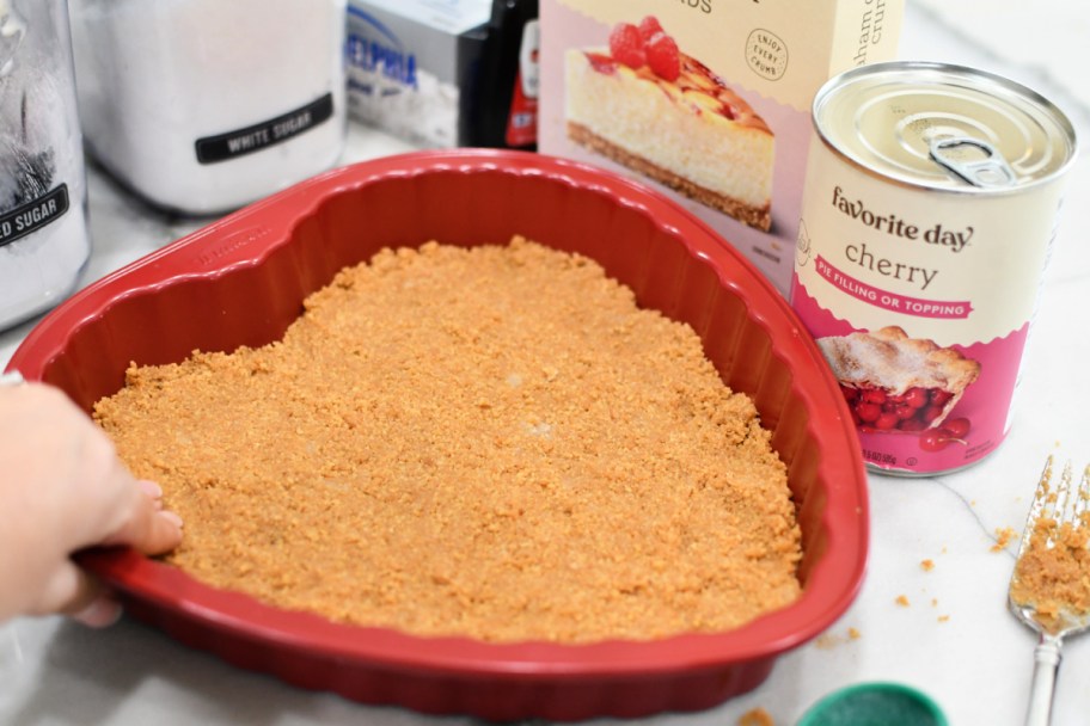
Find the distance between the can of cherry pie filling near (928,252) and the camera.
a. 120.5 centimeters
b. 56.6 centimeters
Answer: b. 56.6 centimeters
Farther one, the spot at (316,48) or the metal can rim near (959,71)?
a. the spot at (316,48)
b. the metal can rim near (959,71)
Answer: a. the spot at (316,48)
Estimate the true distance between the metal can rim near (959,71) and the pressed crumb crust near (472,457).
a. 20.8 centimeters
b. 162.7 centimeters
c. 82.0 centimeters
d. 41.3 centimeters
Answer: a. 20.8 centimeters
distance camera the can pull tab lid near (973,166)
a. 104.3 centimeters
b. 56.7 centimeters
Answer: b. 56.7 centimeters
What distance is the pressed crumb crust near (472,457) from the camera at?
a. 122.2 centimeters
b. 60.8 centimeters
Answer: b. 60.8 centimeters
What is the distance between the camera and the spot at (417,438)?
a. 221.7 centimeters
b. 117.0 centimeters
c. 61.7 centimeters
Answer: c. 61.7 centimeters
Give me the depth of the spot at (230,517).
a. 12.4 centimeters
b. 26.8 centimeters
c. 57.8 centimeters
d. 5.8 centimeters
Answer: c. 57.8 centimeters
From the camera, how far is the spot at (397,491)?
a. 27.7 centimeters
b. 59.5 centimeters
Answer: b. 59.5 centimeters
